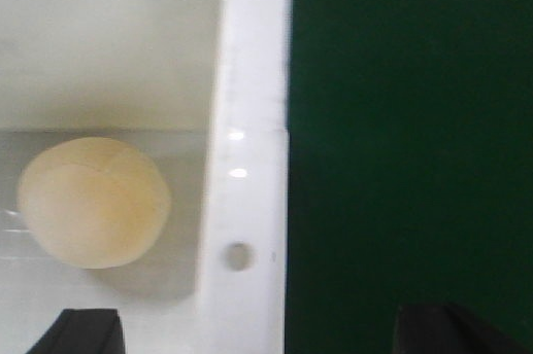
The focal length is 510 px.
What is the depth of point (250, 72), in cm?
13.0
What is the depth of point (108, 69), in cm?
28.0
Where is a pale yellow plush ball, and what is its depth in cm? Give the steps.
Position in the image: (93, 198)
Opposite edges: (32, 234), (157, 171)
Size in the image = √((157 - 32)² + (234 - 171)²) = 140 px
Actual size ≈ 7.8 cm
Distance from the camera = focal length · actual size / size in the image = 510 · 7.8 / 140 = 28.4 cm
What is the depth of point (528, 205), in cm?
32.7
